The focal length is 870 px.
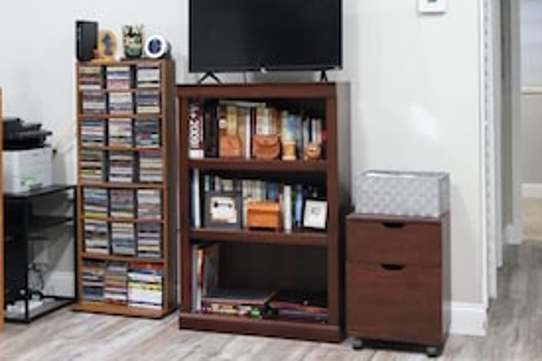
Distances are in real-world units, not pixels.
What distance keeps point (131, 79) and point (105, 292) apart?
1.13m

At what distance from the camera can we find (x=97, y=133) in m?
4.51

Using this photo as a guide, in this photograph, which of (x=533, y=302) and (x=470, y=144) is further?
(x=533, y=302)

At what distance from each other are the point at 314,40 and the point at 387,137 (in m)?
0.64

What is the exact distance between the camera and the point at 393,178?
13.1 feet

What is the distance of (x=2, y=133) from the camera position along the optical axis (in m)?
4.31

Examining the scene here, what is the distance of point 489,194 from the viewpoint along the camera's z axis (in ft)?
15.9

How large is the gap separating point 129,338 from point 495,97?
8.67 feet

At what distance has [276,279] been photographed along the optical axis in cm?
461

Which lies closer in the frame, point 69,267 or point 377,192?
point 377,192

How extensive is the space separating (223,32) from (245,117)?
43 centimetres

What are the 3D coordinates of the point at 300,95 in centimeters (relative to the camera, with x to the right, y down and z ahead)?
(13, -39, 403)

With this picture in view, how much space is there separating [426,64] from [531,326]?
139 centimetres

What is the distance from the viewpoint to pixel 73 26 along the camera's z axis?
188 inches

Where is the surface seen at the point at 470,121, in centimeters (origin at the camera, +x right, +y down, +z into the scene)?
(94, -29, 423)

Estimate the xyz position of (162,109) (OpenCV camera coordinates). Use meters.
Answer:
(-0.55, -0.36, 4.41)

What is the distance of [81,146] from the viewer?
4537 mm

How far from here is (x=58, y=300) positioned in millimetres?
4736

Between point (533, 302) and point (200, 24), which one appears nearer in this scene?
point (200, 24)

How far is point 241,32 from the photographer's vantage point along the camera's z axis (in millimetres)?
4176

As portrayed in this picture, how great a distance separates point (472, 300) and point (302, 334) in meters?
0.84
